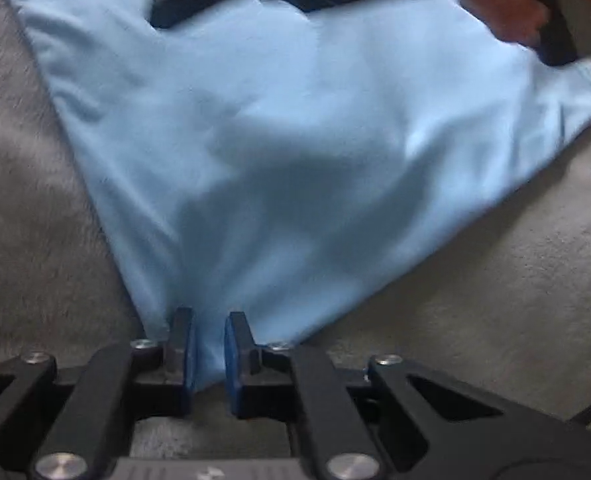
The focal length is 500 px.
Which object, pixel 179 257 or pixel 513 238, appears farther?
pixel 513 238

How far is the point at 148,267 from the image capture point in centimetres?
15.4

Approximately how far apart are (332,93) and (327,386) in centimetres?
17.1

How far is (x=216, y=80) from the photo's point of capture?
20.7 cm

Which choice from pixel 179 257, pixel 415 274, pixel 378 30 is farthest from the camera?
pixel 378 30

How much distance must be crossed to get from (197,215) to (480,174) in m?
0.153

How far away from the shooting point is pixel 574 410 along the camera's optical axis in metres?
0.197

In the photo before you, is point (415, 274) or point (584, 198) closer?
point (415, 274)

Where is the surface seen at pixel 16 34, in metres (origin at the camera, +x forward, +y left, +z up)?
(0.185, 0.125, 0.094)

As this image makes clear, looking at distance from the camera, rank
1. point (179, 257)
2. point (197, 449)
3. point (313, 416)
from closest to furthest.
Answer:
point (313, 416) < point (197, 449) < point (179, 257)

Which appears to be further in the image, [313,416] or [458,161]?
[458,161]

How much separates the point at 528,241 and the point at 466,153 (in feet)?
0.189

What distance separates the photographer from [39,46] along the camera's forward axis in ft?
0.594

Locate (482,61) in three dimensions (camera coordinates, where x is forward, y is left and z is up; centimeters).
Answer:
(31.1, -13.4, 11.9)

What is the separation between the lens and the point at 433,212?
0.218 meters

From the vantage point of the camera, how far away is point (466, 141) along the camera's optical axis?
254 millimetres

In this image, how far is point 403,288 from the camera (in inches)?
7.65

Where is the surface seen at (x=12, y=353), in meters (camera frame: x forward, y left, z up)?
(0.126, 0.082, -0.035)

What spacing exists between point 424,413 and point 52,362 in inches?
2.72

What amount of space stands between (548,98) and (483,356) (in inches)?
9.07

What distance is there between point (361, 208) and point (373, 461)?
0.143 meters

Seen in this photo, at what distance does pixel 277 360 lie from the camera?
10.3 centimetres

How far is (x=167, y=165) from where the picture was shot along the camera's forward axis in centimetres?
17.5
